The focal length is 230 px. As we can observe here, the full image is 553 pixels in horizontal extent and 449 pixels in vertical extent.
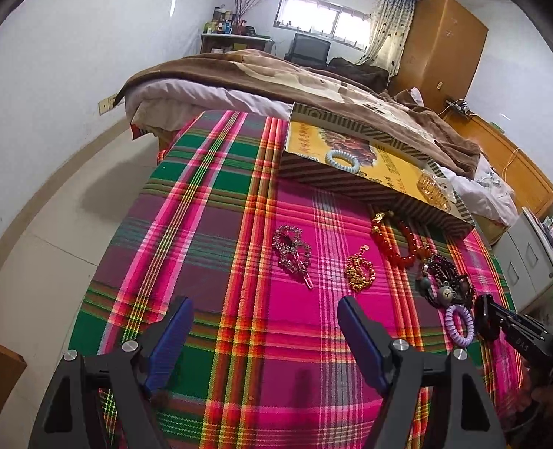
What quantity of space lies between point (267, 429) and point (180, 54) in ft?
7.917

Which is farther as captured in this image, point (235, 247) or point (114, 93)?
point (114, 93)

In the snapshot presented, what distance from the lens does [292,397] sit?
10.9 cm

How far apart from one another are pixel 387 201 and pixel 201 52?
2641 mm

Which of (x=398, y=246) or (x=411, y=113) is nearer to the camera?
(x=398, y=246)

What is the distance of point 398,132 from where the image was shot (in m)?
0.859

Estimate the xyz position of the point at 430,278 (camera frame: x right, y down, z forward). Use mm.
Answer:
(173, 57, 208)

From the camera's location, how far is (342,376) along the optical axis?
124 mm

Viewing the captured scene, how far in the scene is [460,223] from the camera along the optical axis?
26.2cm

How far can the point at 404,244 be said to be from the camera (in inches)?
9.30

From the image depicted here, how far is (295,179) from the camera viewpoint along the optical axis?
0.260 m

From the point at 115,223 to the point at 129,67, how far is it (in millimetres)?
1139

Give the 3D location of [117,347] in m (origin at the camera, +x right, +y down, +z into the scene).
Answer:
(-0.100, 0.076, 0.102)

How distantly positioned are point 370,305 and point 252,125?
32.3 centimetres

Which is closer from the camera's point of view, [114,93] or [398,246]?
[398,246]

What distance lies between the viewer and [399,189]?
318 millimetres

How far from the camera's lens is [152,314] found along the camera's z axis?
0.125 meters

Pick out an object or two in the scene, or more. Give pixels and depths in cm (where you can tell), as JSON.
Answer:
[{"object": "gold chain", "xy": [360, 271]}, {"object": "brown blanket", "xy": [270, 78], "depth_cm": 81.8}, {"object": "tiled floor", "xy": [47, 238]}, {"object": "rhinestone clip", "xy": [292, 249], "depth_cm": 17.9}]
